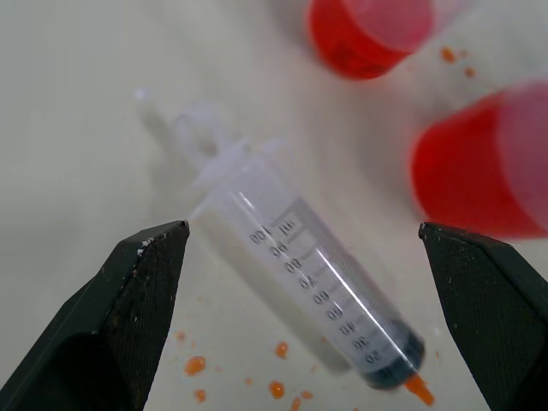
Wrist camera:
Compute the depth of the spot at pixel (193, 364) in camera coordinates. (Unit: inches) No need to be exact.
About 6 inches.
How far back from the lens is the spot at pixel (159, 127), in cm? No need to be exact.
About 15 centimeters.
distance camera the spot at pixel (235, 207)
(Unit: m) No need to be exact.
About 0.14 meters.
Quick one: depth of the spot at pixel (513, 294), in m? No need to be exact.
About 0.06 meters.
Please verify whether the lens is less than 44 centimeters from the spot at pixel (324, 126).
Yes.
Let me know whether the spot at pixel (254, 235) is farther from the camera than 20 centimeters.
No.
